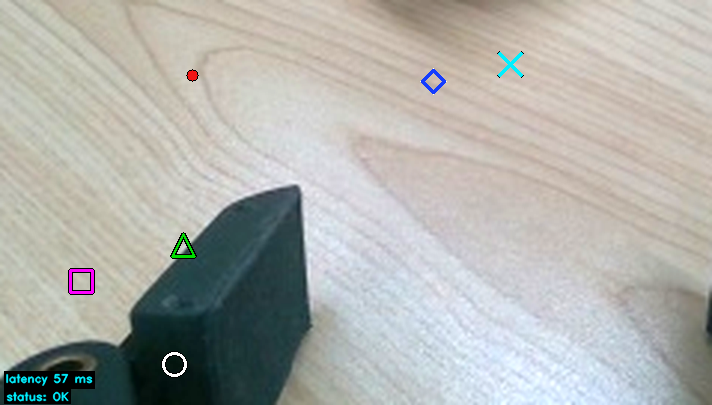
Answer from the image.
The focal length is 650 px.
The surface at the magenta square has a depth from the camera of 11.9 cm.
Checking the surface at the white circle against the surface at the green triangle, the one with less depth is the surface at the white circle.
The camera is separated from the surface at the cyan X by 13.5 cm.
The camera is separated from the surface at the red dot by 14.4 cm.
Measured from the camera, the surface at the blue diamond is 13.5 cm away.
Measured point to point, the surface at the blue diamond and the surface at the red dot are 5.1 cm apart.
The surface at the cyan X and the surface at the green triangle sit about 7.5 cm from each other.
